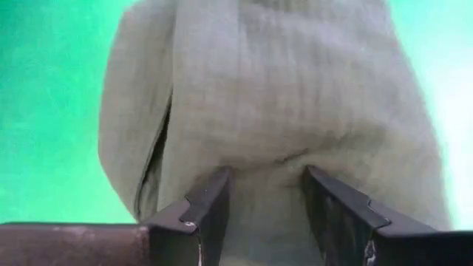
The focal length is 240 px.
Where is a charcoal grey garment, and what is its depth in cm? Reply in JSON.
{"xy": [275, 77], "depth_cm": 11.8}
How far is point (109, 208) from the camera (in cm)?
16.6
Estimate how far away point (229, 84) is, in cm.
11.7
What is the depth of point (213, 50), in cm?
12.1
